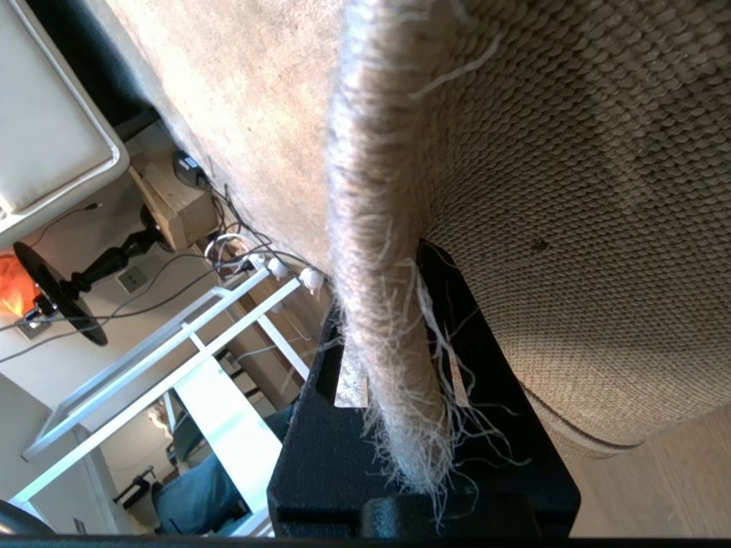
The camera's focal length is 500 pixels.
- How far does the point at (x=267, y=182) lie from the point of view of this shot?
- 93.1 cm from the camera.
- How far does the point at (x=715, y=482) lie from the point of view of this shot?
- 45.2 cm from the camera.
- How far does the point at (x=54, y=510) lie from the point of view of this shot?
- 97.9 cm from the camera.
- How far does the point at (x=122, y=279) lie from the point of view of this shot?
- 189.1 cm from the camera.
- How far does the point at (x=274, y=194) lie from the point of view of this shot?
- 94.7 cm from the camera.
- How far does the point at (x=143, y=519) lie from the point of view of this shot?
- 134.6 cm from the camera.
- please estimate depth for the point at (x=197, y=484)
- About 134.9 cm.
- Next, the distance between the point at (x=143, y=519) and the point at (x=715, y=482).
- About 138.0 cm.
